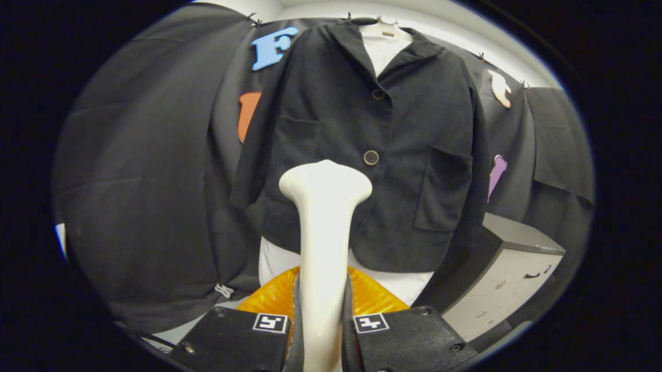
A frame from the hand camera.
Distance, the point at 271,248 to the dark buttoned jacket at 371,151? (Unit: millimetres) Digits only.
248
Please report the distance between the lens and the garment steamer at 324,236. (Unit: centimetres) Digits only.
12.1
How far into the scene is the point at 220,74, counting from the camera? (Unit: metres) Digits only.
0.578
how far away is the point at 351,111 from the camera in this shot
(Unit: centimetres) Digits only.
27.1
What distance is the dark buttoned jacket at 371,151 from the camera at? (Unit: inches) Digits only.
10.5
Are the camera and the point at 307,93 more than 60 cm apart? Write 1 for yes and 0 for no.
0
